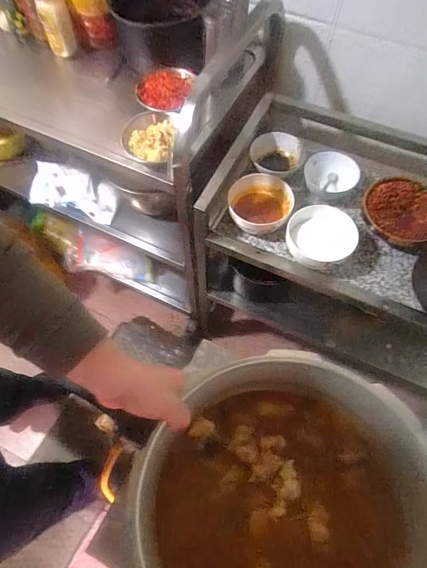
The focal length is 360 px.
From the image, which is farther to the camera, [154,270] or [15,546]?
[154,270]

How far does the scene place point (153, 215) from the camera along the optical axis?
109.4cm

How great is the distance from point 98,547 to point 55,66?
1110 mm

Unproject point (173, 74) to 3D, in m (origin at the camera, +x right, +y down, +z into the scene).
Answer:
(-0.094, -0.470, 0.886)

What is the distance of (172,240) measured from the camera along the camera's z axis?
106.5 cm

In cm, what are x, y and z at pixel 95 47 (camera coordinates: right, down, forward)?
(-28.3, -55.6, 92.8)

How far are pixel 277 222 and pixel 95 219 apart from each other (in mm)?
573

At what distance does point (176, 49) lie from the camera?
0.85m

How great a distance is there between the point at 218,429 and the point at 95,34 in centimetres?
93.3

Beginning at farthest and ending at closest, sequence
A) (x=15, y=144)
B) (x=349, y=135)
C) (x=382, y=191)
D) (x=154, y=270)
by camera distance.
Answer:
(x=154, y=270) > (x=15, y=144) > (x=349, y=135) > (x=382, y=191)

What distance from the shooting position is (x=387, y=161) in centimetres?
98.1

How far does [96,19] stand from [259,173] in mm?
500

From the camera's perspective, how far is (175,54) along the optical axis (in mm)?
858

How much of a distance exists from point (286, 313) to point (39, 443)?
0.98 meters

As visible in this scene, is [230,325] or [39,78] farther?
[230,325]

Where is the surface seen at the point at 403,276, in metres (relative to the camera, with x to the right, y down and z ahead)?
(0.414, -0.010, 0.801)

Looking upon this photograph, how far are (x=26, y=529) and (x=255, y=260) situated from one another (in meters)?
0.73

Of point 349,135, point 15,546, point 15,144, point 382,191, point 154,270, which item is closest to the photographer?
point 15,546

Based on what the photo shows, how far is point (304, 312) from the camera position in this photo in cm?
103.5

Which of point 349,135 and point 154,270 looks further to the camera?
point 154,270

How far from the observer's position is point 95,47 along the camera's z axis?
93.1 cm

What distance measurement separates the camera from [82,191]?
1077 millimetres

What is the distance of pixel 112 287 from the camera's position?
1523 mm
